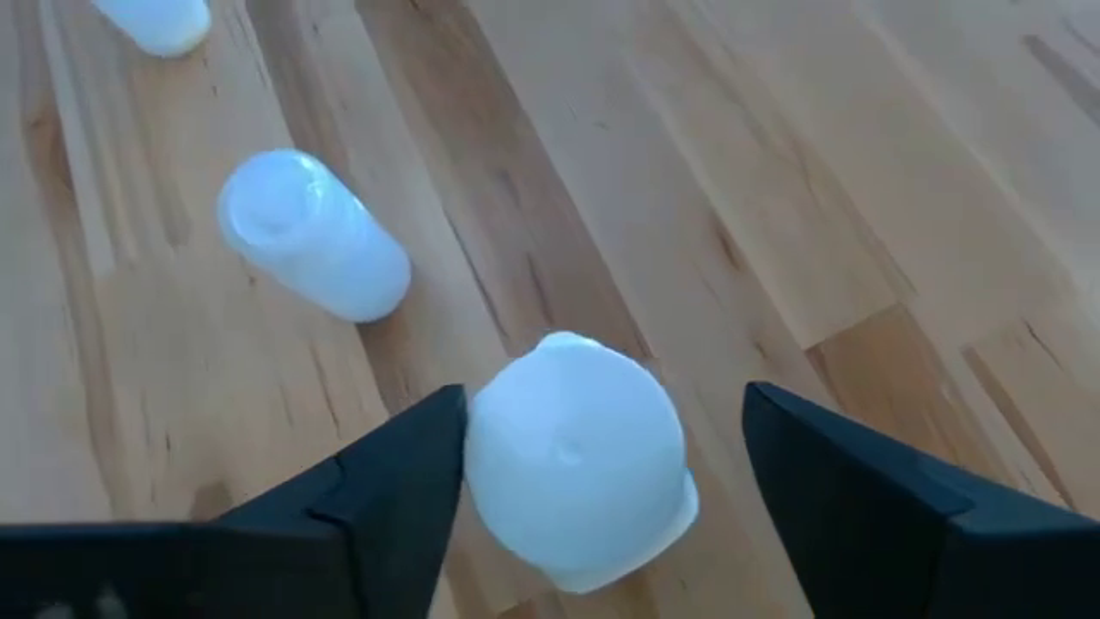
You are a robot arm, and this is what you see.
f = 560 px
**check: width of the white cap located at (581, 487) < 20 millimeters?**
No.

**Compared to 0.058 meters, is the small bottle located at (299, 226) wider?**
No.

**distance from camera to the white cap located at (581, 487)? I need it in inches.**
3.7 inches.

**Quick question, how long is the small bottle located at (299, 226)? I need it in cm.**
6.5 centimeters.

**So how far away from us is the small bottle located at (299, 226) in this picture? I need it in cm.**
14.1 centimeters.

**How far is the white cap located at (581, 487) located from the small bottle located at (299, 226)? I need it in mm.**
99 millimeters.

